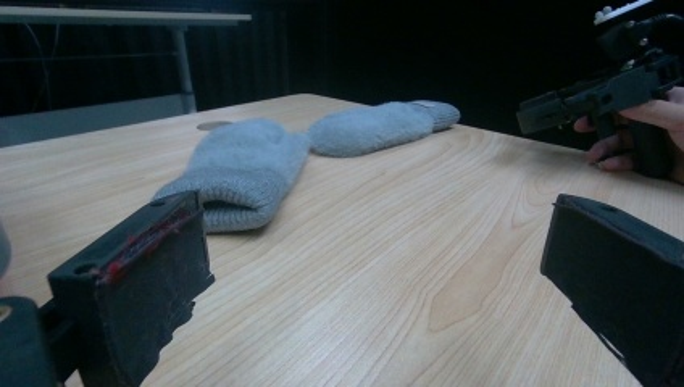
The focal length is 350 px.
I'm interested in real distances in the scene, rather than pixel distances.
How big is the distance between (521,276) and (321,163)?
217 millimetres

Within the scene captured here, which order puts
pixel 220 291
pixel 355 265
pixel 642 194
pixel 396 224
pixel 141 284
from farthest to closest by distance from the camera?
pixel 642 194 → pixel 396 224 → pixel 355 265 → pixel 220 291 → pixel 141 284

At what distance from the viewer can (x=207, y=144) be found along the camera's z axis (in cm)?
31.2

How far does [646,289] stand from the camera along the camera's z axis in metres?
0.066

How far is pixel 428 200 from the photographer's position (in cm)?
29.3

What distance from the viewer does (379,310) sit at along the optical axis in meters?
0.180

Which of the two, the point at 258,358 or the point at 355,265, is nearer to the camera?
the point at 258,358

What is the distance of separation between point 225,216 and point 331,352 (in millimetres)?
120

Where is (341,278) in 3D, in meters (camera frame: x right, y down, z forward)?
(-0.001, 0.049, 0.203)

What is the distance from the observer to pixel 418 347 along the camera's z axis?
160 millimetres

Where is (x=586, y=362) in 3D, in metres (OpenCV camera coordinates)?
(0.108, 0.075, 0.154)

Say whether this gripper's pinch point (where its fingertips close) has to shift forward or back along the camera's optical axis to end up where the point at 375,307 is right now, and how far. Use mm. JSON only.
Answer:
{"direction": "forward", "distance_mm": 69}

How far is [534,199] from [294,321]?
0.769 feet

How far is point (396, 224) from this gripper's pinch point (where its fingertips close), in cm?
14.7

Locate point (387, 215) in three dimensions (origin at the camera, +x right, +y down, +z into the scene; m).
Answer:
(0.035, 0.016, 0.270)

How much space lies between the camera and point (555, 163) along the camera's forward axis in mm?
377

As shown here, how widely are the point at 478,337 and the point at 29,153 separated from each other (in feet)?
1.517

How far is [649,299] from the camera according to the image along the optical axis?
0.214 feet

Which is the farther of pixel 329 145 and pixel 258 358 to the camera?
pixel 329 145

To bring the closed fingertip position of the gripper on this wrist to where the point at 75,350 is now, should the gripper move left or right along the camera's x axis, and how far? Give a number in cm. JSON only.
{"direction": "left", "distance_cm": 5.3}

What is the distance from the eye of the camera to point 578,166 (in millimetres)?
371

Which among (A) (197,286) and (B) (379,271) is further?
(B) (379,271)

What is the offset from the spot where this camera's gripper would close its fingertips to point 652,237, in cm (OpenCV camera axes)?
(5.1, 0.1, -4.6)

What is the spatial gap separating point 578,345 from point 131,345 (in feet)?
0.601

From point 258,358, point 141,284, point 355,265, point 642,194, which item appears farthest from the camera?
point 642,194

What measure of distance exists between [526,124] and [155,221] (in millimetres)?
364

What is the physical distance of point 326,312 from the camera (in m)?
0.179
